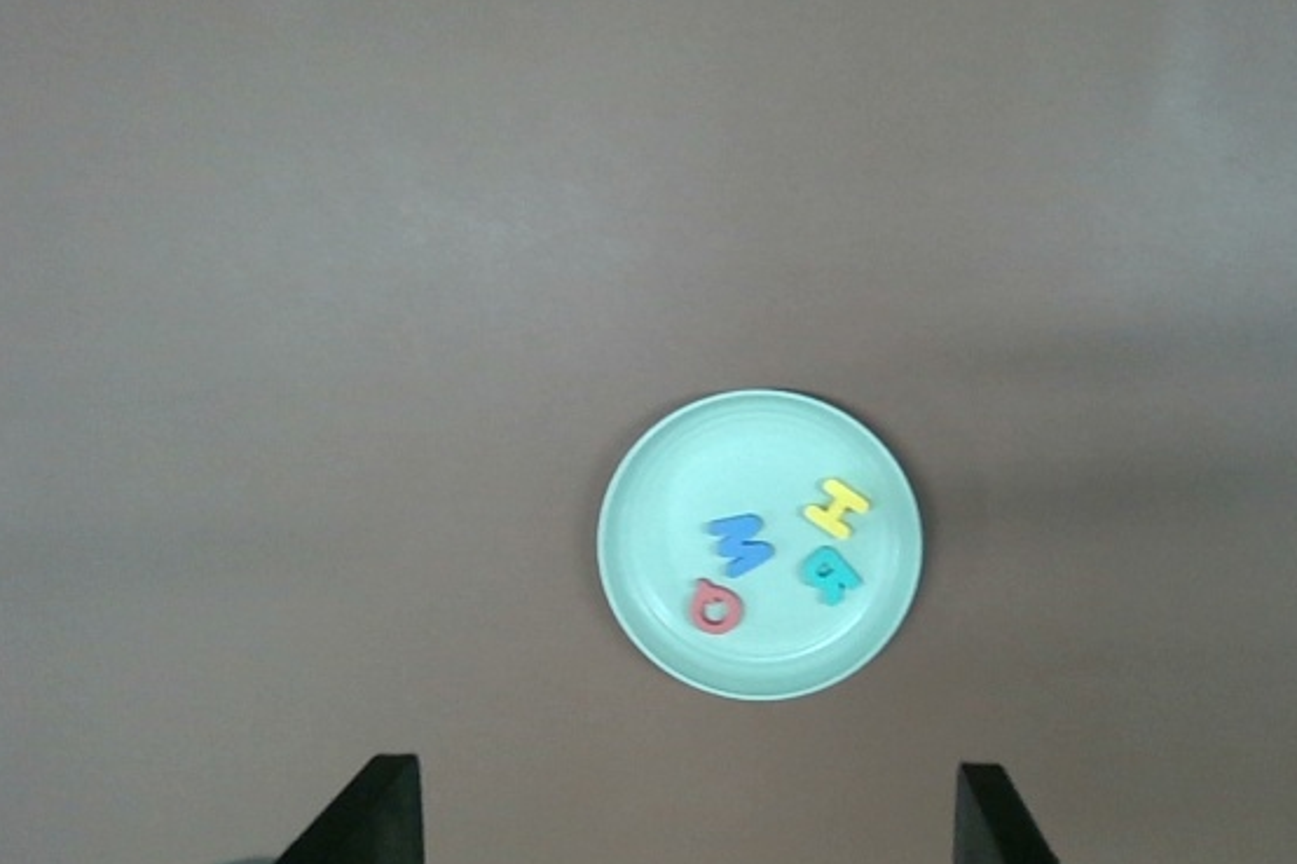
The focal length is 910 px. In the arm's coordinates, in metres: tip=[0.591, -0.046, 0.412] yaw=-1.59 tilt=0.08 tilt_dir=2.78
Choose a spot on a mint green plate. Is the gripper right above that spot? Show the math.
Mint green plate: pixel (752, 455)
Spot straight below the gripper: (747, 460)
Error right in the picture: about 0.003 m
Error up in the picture: about 0.003 m
Picture right, in the arm's axes = (cos(yaw), sin(yaw)) = (cos(-1.59), sin(-1.59)) = (-0.019, -1.000)
Picture up, in the arm's axes = (-sin(yaw), cos(yaw)) = (1.000, -0.019)
Move = error right * picture right + error up * picture up = 0.003 * (-0.019, -1.000) + 0.003 * (1.000, -0.019) = (0.003, -0.003) m
New position = tip + move = (0.591, -0.046) + (0.003, -0.003) = (0.594, -0.049) m
Length of the move = sqrt(0.003^2 + (-0.003)^2) = 0.004 m
Lined up (within 0.02 m)? 0.004 < 0.02, so yes
